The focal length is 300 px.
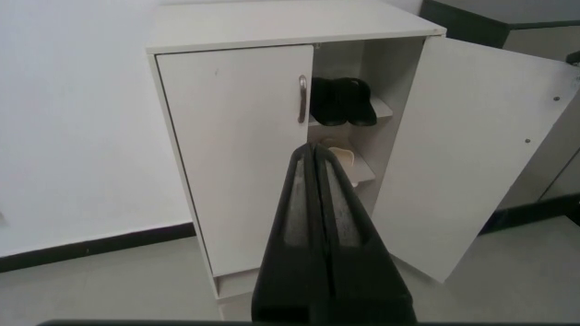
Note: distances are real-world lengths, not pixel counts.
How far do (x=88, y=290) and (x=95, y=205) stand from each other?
26.9 centimetres

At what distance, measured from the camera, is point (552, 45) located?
639 millimetres

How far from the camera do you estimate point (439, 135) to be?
2.046 feet

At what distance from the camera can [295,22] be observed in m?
0.532

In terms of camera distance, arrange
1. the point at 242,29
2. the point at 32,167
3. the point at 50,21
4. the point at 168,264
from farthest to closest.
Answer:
the point at 168,264, the point at 32,167, the point at 50,21, the point at 242,29

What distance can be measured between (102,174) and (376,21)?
790 millimetres

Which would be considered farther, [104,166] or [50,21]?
[104,166]

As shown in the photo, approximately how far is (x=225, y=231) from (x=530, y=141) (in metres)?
0.629

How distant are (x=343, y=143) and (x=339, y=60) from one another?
0.866ft

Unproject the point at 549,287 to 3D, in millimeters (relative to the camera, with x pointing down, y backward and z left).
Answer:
(436, -1046, -903)

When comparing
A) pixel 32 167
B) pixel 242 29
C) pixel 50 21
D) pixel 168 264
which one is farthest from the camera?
pixel 168 264

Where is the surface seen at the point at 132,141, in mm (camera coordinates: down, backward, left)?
(-57, -795, 416)

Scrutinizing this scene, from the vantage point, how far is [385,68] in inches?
28.20

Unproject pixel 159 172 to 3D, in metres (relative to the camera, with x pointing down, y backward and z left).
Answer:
(0.029, -0.878, 0.382)

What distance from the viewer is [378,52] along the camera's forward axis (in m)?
0.742

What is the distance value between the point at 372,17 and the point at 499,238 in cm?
104.5

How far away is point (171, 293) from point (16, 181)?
20.42 inches

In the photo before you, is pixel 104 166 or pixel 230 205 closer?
pixel 230 205

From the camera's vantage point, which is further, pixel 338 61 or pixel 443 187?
pixel 338 61

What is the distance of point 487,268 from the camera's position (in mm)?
1068

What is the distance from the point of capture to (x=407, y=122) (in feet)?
2.135

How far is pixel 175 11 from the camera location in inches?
22.96

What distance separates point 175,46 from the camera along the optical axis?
422 millimetres
